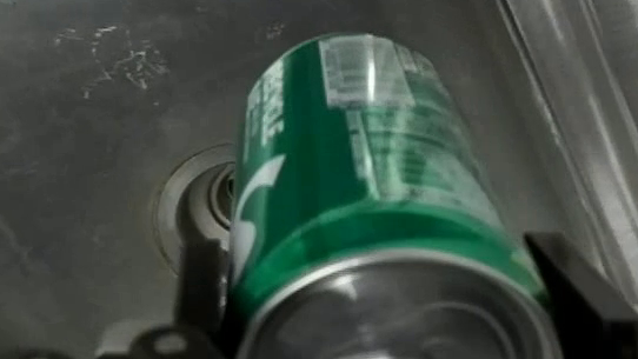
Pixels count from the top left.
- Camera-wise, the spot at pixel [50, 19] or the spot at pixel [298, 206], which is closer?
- The spot at pixel [298, 206].
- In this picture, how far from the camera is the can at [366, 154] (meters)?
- 0.154 m.
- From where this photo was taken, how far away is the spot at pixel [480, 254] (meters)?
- 0.137 m.
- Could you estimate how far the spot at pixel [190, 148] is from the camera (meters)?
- 0.494 m.
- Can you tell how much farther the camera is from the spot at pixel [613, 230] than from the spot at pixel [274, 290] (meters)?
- 0.233 m.
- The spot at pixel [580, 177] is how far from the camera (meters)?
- 0.359 m.
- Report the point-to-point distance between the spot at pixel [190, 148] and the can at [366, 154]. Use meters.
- 0.351 m.
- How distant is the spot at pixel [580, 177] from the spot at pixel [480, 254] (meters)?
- 0.236 m.
